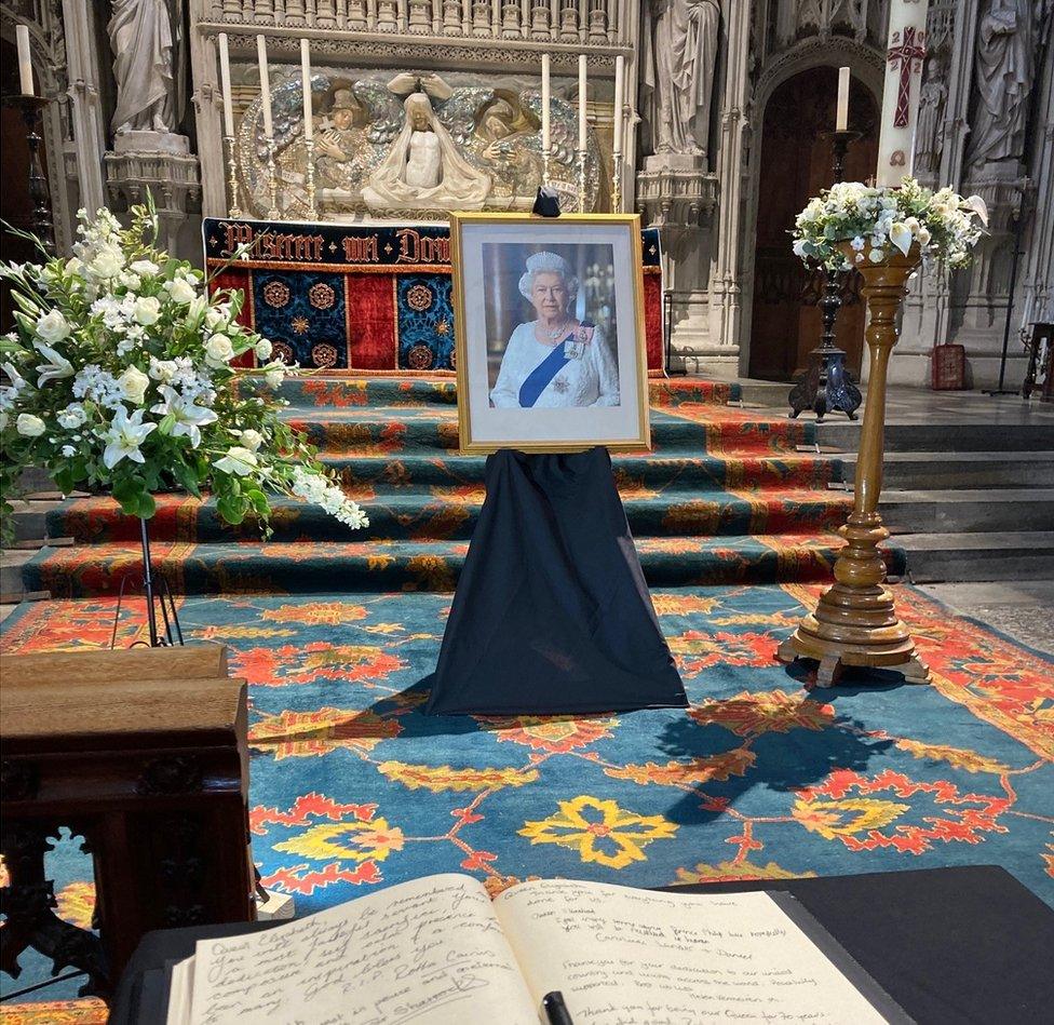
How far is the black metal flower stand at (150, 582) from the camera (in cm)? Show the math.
Endpoints: (147, 518), (145, 642)
Physical size ≈ 29.8 cm
Size in pixels = √((147 − 145)² + (642 − 518)²) = 124 px
Focal length ≈ 940 px
Distance = focal length × physical size ÷ size in pixels = 940 × 29.8 ÷ 124 = 225.9 cm
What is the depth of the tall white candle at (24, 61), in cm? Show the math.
Endpoints: (21, 24), (28, 96)
Physical size ≈ 39.3 cm
Size in pixels = √((28 − 21)² + (96 − 24)²) = 72 px
Distance = focal length × physical size ÷ size in pixels = 940 × 39.3 ÷ 72 = 513.1 cm
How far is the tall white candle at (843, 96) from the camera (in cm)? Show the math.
Endpoints: (844, 66), (841, 133)
Physical size ≈ 35.7 cm
Size in pixels = √((844 − 841)² + (133 − 66)²) = 67 px
Distance = focal length × physical size ÷ size in pixels = 940 × 35.7 ÷ 67 = 500.9 cm
